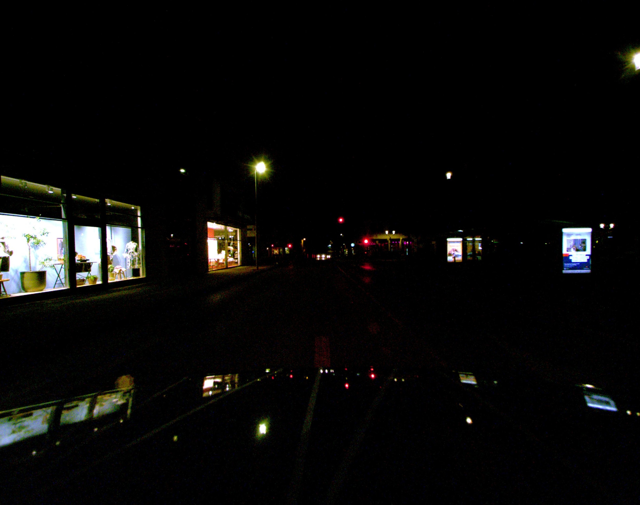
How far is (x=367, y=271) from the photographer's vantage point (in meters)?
16.7

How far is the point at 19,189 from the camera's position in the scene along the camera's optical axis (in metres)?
6.35

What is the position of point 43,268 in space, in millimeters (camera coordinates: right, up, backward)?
(-8564, -414, -6939)

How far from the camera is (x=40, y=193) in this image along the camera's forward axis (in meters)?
7.42

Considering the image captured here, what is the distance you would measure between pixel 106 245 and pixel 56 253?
4.39ft

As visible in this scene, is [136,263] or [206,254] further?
[206,254]

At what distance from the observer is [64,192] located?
7.19m

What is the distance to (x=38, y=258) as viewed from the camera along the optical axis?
7183mm

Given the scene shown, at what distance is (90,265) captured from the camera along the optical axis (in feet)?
28.7

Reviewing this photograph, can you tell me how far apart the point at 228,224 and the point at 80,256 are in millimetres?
9975

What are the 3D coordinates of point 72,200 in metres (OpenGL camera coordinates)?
(-8.40, 1.85, -7.59)

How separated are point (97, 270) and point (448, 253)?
2086 cm

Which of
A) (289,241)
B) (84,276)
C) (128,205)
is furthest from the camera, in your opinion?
(289,241)

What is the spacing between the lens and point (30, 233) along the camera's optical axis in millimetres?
6632

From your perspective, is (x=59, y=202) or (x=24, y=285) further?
(x=59, y=202)

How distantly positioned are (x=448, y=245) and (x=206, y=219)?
59.2 feet

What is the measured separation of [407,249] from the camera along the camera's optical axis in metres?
34.5

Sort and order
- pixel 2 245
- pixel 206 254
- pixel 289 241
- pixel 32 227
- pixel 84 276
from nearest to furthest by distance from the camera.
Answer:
pixel 2 245
pixel 32 227
pixel 84 276
pixel 206 254
pixel 289 241

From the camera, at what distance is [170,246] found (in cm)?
1429

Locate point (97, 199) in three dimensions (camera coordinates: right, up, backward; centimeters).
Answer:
(-815, 202, -818)

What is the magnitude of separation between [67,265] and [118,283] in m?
2.21

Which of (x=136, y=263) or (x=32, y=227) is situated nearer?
(x=32, y=227)

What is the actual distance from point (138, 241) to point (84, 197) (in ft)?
9.48
